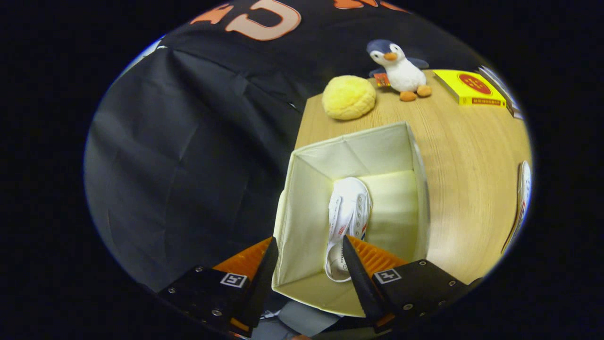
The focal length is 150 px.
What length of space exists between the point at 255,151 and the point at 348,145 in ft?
2.431

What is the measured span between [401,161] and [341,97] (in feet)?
0.815

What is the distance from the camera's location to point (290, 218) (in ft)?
0.804

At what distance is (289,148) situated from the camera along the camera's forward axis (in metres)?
1.041

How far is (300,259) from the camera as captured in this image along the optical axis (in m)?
0.248

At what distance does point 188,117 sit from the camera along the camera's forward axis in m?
0.547

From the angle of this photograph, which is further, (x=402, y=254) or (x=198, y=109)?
(x=198, y=109)

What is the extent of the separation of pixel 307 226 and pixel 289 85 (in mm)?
911

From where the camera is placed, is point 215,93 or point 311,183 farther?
point 215,93

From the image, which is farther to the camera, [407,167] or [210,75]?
[210,75]

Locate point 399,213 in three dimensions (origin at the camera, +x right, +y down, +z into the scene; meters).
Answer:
(0.180, 0.082, 0.254)

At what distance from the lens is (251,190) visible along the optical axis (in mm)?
837

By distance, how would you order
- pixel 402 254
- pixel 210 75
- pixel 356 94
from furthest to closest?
pixel 210 75 > pixel 356 94 > pixel 402 254

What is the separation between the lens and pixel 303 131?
58.9 cm

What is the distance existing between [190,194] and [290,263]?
637mm

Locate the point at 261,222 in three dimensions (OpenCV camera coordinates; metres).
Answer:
(-0.273, 0.318, 0.871)

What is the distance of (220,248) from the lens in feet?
2.174

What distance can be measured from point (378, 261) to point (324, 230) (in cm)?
23.6

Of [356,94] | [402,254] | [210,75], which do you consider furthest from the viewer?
[210,75]

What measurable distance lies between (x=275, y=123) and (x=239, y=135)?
10.08 inches

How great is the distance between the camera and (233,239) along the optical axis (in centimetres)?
72.5

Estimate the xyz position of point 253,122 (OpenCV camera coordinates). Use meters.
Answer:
(-0.311, -0.362, 0.826)

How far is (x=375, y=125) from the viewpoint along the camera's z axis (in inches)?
15.00
